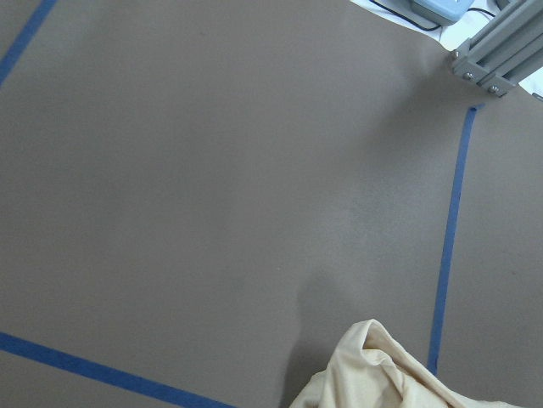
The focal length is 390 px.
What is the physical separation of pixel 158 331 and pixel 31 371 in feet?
0.263

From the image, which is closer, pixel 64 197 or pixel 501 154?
pixel 64 197

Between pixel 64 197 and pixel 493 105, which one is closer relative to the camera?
pixel 64 197

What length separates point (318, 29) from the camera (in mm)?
387

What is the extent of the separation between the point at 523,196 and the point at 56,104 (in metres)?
0.437

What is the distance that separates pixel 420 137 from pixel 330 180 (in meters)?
0.111

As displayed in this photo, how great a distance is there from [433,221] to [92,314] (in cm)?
29.3

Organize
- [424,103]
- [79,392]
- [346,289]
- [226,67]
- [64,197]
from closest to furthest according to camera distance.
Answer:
1. [79,392]
2. [64,197]
3. [346,289]
4. [226,67]
5. [424,103]

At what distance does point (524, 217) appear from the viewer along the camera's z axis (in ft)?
1.294

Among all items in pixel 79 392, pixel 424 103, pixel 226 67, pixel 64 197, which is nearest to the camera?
pixel 79 392

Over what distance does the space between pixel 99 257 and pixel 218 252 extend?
3.32 inches

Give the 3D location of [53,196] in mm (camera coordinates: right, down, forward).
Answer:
(-157, -7, 282)

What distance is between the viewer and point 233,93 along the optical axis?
0.344 metres

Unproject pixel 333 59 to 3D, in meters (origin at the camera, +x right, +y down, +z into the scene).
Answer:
(0.060, -0.143, 0.383)

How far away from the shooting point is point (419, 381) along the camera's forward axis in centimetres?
27.9

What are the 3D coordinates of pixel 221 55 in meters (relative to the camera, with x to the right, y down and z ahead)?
(-0.044, -0.134, 0.351)

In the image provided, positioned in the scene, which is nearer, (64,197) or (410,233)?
(64,197)

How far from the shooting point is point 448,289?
34.7 cm

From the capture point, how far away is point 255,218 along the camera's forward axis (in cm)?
31.8

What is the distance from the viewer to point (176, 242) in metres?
0.296

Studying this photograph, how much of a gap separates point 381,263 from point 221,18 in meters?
0.262

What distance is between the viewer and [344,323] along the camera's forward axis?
1.029 ft

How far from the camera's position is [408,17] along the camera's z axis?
580 millimetres
